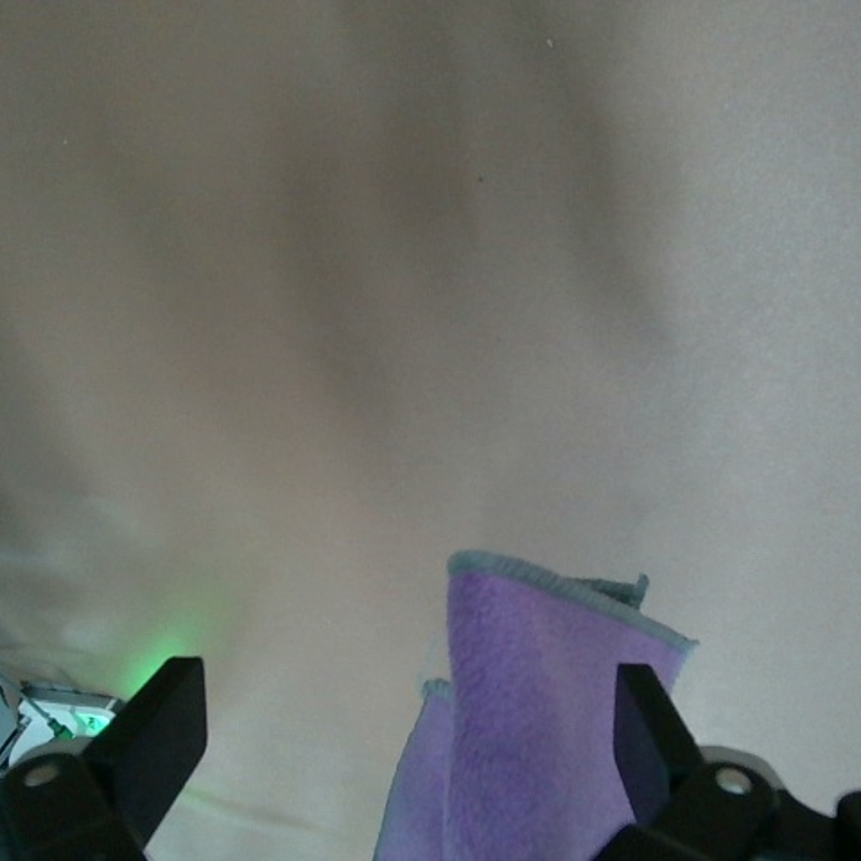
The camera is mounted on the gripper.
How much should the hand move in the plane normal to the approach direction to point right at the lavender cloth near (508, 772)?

2.4 centimeters to the right / 2.5 centimeters down

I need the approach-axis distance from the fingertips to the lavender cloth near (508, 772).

1.1 centimeters

